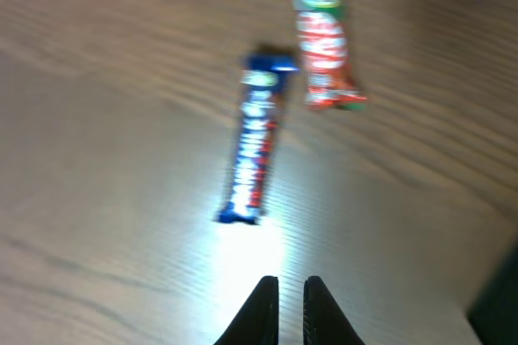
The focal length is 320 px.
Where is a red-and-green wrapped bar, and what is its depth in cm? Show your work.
Location: (323, 54)
Edge pixels: (302, 57), (349, 51)
Size in the image = sqrt((349 - 302)^2 + (57 - 51)^2) = 47 px
Actual size: about 3.7 cm
Depth = focal length * actual size / size in the image = 320 * 3.7 / 47 = 25.2 cm
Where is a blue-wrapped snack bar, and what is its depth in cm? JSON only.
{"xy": [257, 138], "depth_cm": 26.0}
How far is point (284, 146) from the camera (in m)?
0.28
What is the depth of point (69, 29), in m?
0.28
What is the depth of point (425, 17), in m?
0.24
